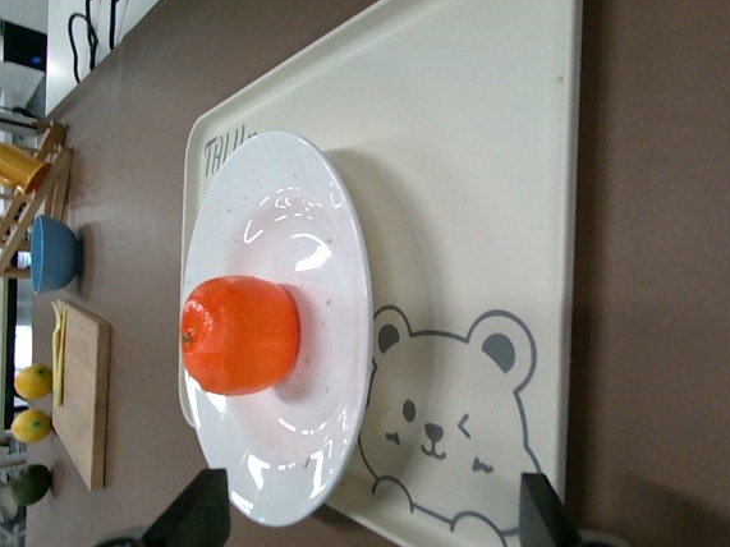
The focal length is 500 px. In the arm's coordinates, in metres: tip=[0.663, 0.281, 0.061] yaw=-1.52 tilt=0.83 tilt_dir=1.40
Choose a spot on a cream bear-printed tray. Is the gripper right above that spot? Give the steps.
Cream bear-printed tray: at (510, 187)
Going straight down, the gripper lands at: (494, 449)
Offset right in the picture ≈ 0.012 m
Offset up in the picture ≈ 0.109 m
Picture right, in the arm's axes = (cos(yaw), sin(yaw)) = (cos(-1.52), sin(-1.52)) = (0.051, -0.999)
Picture up, in the arm's axes = (-sin(yaw), cos(yaw)) = (0.999, 0.051)
Move = offset right × picture right + offset up × picture up = 0.012 × (0.051, -0.999) + 0.109 × (0.999, 0.051) = (0.110, -0.006) m
Target = tip + move = (0.663, 0.281) + (0.110, -0.006) = (0.773, 0.275) m
Length of the move = √(0.110² + (-0.006)²) = 0.110 m
Lined up (within 0.02 m)? 0.110 ≥ 0.02, so no
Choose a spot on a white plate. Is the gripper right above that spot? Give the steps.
White plate: at (302, 225)
Going straight down, the gripper lands at: (494, 449)
Offset right in the picture ≈ -0.137 m
Offset up in the picture ≈ 0.115 m
Picture right, in the arm's axes = (cos(yaw), sin(yaw)) = (cos(-1.52), sin(-1.52)) = (0.051, -0.999)
Picture up, in the arm's axes = (-sin(yaw), cos(yaw)) = (0.999, 0.051)
Move = offset right × picture right + offset up × picture up = -0.137 × (0.051, -0.999) + 0.115 × (0.999, 0.051) = (0.108, 0.143) m
Target = tip + move = (0.663, 0.281) + (0.108, 0.143) = (0.771, 0.424) m
Length of the move = √(0.108² + 0.143²) = 0.179 m
Lined up (within 0.02 m)? 0.179 ≥ 0.02, so no
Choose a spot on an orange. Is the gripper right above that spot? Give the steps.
Orange: at (239, 336)
Going straight down, the gripper lands at: (494, 449)
Offset right in the picture ≈ -0.138 m
Offset up in the picture ≈ 0.048 m
Picture right, in the arm's axes = (cos(yaw), sin(yaw)) = (cos(-1.52), sin(-1.52)) = (0.051, -0.999)
Picture up, in the arm's axes = (-sin(yaw), cos(yaw)) = (0.999, 0.051)
Move = offset right × picture right + offset up × picture up = -0.138 × (0.051, -0.999) + 0.048 × (0.999, 0.051) = (0.041, 0.140) m
Target = tip + move = (0.663, 0.281) + (0.041, 0.140) = (0.704, 0.421) m
Length of the move = √(0.041² + 0.140²) = 0.146 m
Lined up (within 0.02 m)? 0.146 ≥ 0.02, so no
